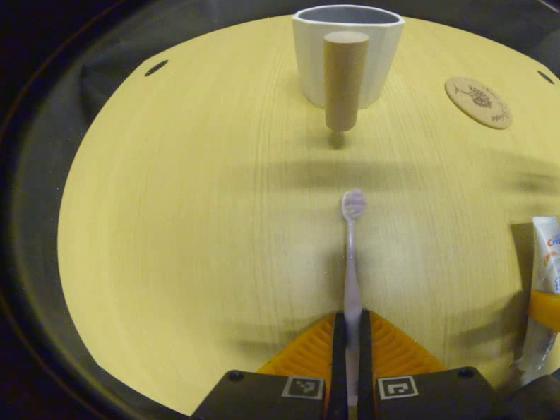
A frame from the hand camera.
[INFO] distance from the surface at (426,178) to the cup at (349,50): 12 centimetres
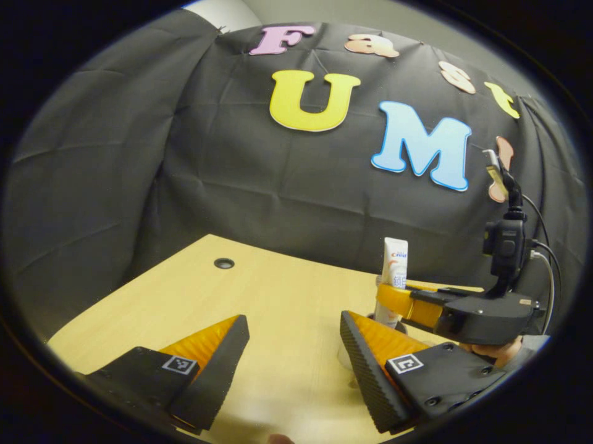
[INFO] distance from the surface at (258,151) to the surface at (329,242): 48 centimetres
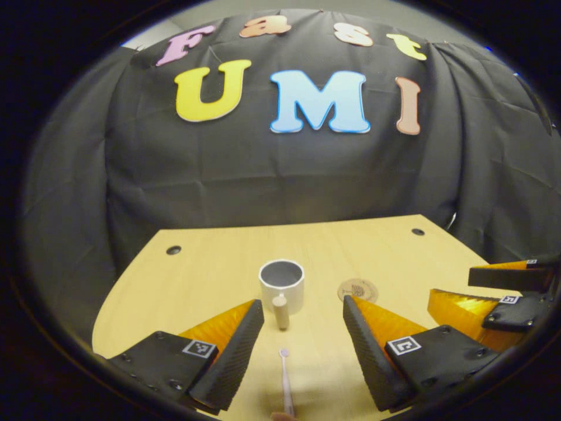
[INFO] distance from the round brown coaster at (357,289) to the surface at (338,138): 50 centimetres
